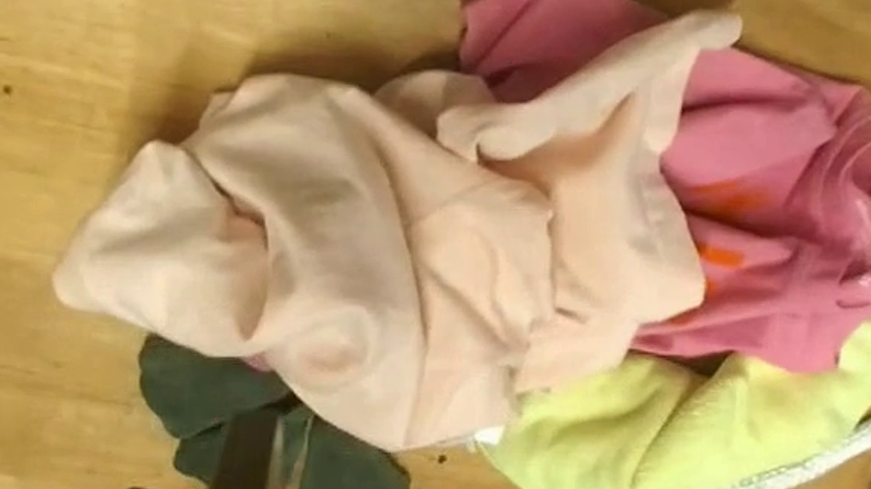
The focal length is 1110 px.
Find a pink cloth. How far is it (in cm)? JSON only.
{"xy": [780, 159], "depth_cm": 47.0}
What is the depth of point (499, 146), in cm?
43.0
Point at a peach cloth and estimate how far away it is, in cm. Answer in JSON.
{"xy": [417, 238], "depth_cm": 44.0}
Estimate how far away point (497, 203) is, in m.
0.43
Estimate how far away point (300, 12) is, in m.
0.48
